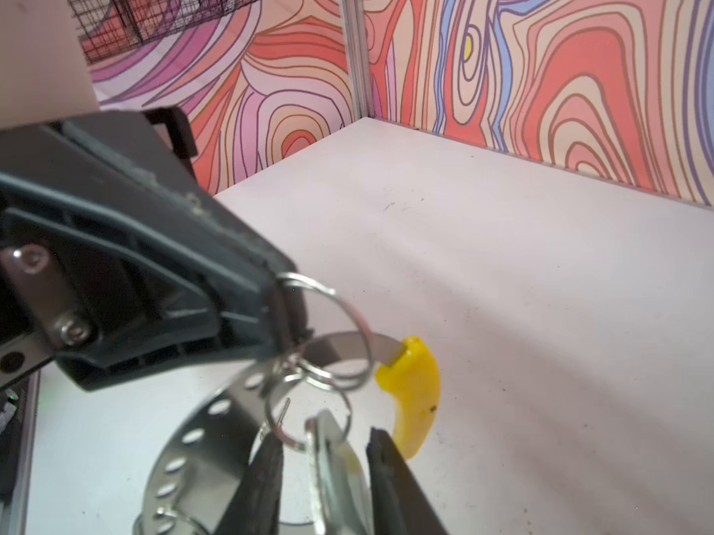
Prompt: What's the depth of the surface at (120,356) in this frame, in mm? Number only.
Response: 79

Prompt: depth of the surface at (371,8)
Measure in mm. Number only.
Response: 670

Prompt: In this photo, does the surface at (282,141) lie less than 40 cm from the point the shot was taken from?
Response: No.

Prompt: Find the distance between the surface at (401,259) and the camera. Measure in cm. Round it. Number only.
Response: 42

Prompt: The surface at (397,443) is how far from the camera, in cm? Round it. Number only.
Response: 11

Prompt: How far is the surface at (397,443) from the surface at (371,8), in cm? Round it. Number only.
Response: 78

